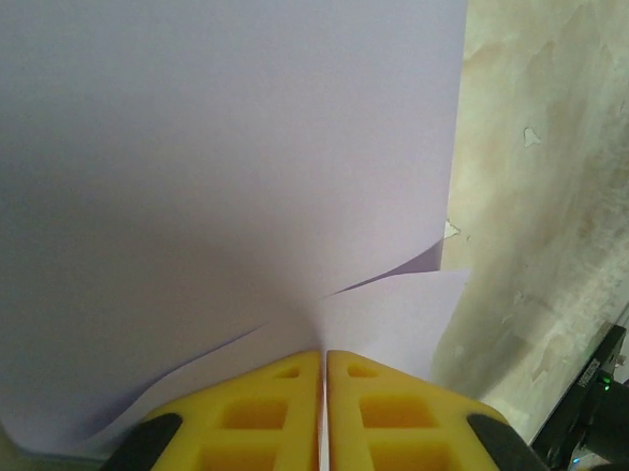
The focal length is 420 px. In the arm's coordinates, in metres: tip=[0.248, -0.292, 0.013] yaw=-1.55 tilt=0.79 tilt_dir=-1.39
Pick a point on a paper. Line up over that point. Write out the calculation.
Paper: pixel (220, 149)
Going straight down, the gripper lands at: (318, 368)
Error right in the image ≈ -0.021 m
Error up in the image ≈ 0.052 m
Image right, in the arm's axes = (cos(yaw), sin(yaw)) = (cos(-1.55), sin(-1.55)) = (0.021, -1.000)
Image up, in the arm's axes = (-sin(yaw), cos(yaw)) = (1.000, 0.021)
Move = error right × image right + error up × image up = -0.021 × (0.021, -1.000) + 0.052 × (1.000, 0.021) = (0.052, 0.022) m
Goal = tip + move = (0.248, -0.292) + (0.052, 0.022) = (0.300, -0.270) m
Length of the move = √(0.052² + 0.022²) = 0.056 m
Lined up to begin with (within 0.02 m)? 0.056 ≥ 0.02, so no
